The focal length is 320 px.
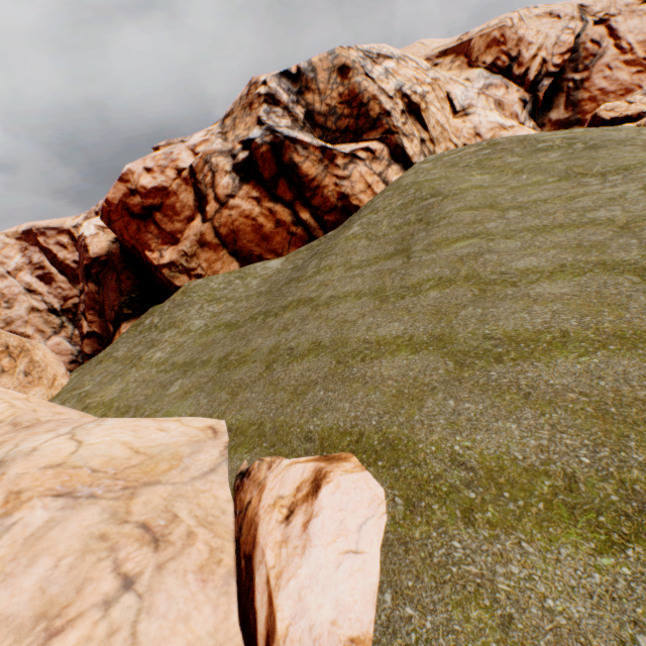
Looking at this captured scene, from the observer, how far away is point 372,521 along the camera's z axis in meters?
4.36

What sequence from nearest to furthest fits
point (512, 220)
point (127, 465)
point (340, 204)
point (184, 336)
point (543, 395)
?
point (543, 395)
point (127, 465)
point (512, 220)
point (184, 336)
point (340, 204)

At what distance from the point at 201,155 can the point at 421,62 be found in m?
22.1

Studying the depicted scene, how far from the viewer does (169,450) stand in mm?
7438

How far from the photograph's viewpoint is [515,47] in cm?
3519

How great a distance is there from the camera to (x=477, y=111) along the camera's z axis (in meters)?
33.2

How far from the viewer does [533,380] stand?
5.36m

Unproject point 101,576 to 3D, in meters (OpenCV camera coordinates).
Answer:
(-3.08, 3.52, 4.48)

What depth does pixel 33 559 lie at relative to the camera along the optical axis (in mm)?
4594

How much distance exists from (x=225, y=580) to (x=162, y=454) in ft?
11.5

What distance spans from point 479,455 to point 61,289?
5587cm

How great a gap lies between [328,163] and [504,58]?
28673 mm

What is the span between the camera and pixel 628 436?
405cm

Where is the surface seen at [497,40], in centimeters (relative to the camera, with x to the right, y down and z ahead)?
(1912, -3098, 3547)

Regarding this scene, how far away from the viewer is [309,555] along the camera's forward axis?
13.4 feet

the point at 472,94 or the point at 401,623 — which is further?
the point at 472,94

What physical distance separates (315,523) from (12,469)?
6.21m

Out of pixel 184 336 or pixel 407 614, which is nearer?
pixel 407 614

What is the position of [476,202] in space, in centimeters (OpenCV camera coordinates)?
(692, -542, 1452)

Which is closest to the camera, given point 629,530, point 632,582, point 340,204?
point 632,582

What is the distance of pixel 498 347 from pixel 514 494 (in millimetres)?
3042

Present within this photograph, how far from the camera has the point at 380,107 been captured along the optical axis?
25188 millimetres
